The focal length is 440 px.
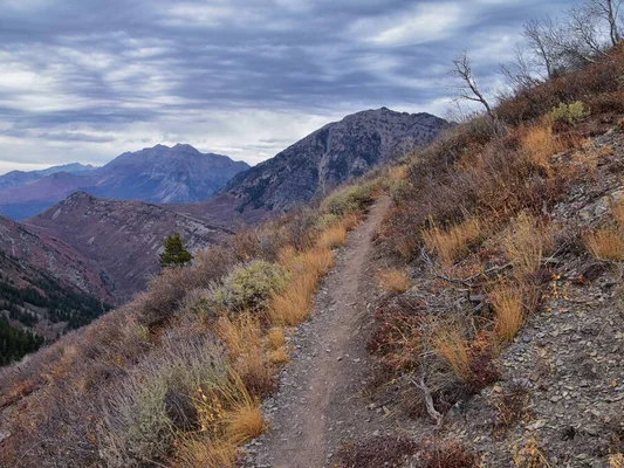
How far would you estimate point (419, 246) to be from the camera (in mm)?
8029

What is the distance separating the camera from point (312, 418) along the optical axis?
505 centimetres

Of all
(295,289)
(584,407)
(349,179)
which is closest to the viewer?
(584,407)

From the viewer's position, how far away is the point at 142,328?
9.82m

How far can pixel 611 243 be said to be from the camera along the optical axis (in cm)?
478

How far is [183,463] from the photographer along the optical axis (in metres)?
4.45

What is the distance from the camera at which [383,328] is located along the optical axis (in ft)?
19.9

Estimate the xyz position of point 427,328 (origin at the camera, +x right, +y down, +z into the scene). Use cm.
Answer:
(136, 111, 517)

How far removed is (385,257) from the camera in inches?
352

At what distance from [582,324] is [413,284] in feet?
9.27

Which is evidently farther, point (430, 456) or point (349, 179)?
point (349, 179)

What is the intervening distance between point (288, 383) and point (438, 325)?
216cm

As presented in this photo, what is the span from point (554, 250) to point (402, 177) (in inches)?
396

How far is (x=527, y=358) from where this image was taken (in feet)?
13.7

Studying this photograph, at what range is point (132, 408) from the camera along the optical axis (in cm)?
513

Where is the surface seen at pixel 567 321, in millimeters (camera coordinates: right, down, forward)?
(2514, 861, 4397)

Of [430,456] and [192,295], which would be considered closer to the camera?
[430,456]

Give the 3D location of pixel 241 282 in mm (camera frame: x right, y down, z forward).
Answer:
(-1418, 978, 8738)

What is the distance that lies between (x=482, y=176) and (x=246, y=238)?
7.97 m

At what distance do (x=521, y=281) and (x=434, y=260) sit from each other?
2.24 metres

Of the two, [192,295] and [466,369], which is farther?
[192,295]

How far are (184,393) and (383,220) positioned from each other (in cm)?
740

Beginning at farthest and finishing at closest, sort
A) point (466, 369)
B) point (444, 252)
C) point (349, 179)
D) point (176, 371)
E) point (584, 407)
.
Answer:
point (349, 179) > point (444, 252) > point (176, 371) > point (466, 369) > point (584, 407)
